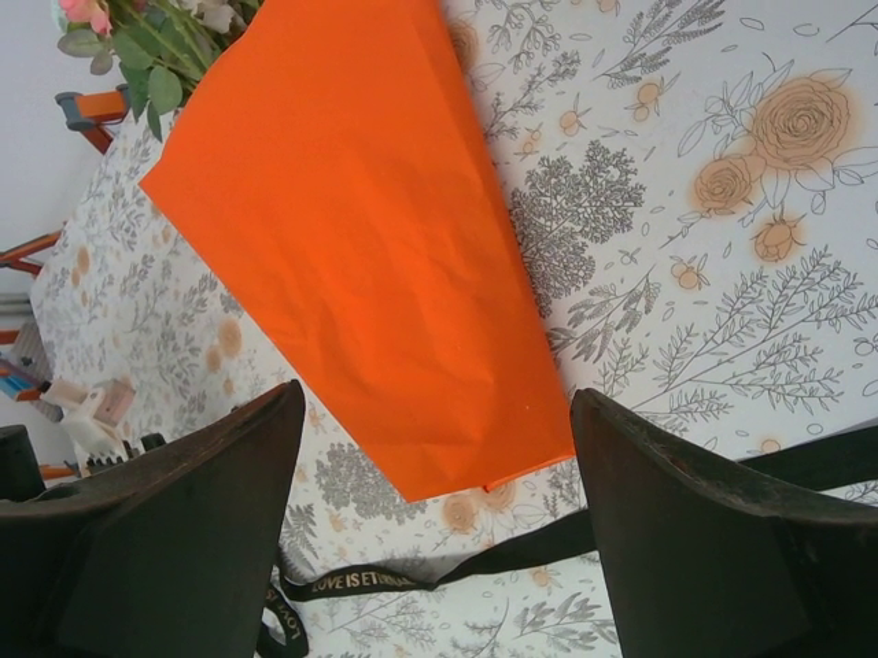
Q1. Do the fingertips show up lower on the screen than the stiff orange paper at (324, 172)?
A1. yes

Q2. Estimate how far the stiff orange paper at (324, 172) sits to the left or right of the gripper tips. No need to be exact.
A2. left 79 millimetres

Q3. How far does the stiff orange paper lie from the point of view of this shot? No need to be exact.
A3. 365 millimetres

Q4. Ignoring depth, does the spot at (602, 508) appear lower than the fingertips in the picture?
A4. yes

